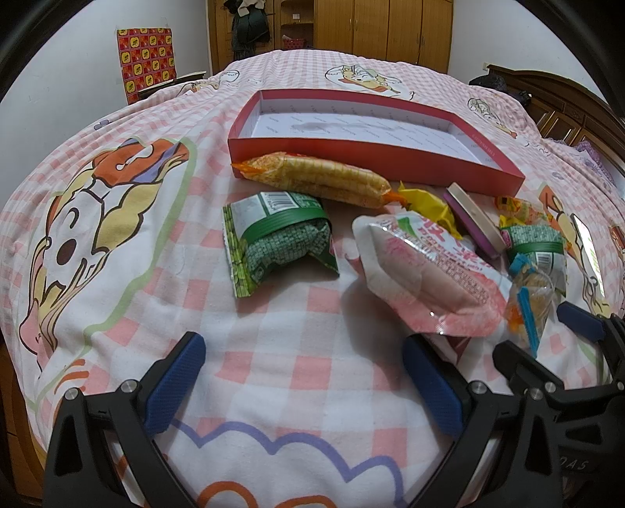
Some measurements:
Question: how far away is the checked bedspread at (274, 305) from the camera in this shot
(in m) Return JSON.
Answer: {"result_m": 0.110}

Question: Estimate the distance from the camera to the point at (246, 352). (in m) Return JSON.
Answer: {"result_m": 0.094}

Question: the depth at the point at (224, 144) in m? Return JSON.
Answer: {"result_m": 0.200}

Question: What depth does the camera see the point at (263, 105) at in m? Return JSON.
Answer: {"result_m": 0.253}

